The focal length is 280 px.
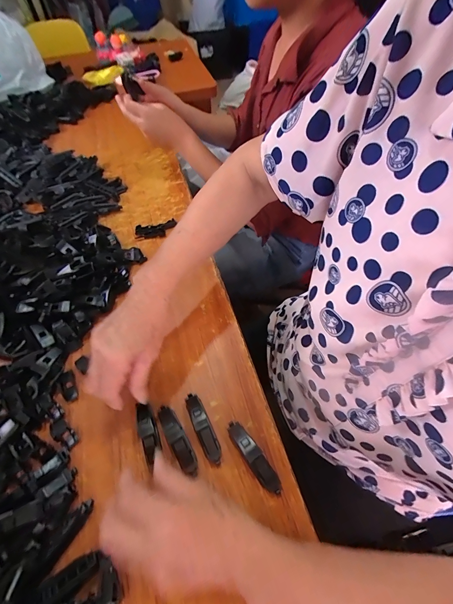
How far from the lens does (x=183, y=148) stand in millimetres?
609

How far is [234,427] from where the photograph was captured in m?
0.323

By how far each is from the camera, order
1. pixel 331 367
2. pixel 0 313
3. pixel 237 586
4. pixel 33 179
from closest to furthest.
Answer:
pixel 237 586, pixel 331 367, pixel 0 313, pixel 33 179

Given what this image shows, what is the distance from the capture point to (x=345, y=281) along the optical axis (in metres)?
0.253

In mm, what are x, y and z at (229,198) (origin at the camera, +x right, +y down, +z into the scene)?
(3, -124, 332)

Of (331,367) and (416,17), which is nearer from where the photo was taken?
(416,17)

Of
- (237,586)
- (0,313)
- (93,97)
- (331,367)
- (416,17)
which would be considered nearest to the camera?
(416,17)

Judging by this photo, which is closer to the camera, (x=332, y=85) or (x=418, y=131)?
(x=418, y=131)

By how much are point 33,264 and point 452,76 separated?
0.498m

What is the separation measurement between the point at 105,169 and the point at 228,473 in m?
0.639

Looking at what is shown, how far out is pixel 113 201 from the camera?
0.567 metres

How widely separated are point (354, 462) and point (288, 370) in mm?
135

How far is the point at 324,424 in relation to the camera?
0.350m

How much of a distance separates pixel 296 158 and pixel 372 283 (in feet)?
0.479

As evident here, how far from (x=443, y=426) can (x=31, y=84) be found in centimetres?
114.7

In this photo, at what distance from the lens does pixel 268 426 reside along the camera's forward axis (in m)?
0.327

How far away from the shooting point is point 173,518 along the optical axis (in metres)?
0.232

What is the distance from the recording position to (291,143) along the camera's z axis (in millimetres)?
271

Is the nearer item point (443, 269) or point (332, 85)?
point (443, 269)

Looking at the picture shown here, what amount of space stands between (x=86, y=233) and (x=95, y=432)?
1.174 feet

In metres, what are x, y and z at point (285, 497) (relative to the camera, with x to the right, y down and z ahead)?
(0.061, 0.202, 0.288)

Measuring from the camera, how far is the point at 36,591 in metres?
0.238

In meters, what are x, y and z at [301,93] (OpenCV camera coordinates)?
(0.125, -0.349, 0.464)
